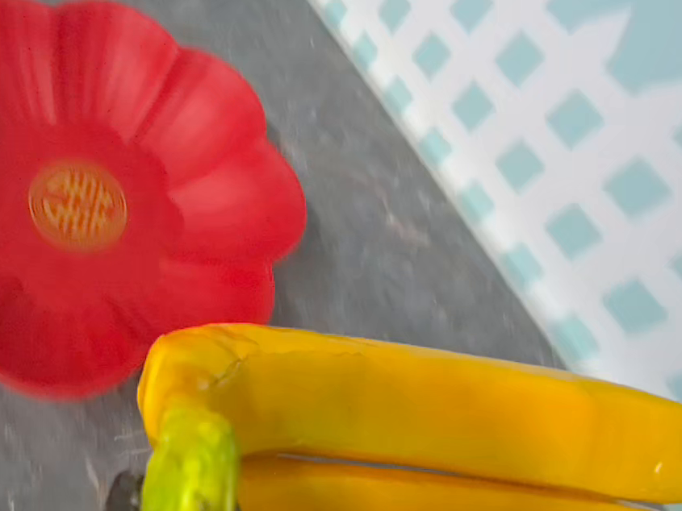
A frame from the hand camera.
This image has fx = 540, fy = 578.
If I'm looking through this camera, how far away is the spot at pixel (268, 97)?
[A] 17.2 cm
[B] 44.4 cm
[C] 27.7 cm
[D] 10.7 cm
B
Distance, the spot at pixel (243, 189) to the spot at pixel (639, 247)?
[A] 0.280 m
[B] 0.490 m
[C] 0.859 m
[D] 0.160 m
A
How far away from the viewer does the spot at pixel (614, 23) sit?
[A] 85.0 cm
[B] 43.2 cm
B
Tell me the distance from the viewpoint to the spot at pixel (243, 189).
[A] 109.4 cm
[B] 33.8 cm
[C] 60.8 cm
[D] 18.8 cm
B
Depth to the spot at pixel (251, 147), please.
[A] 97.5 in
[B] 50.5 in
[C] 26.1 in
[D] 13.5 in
D
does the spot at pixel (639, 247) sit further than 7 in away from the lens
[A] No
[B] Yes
B
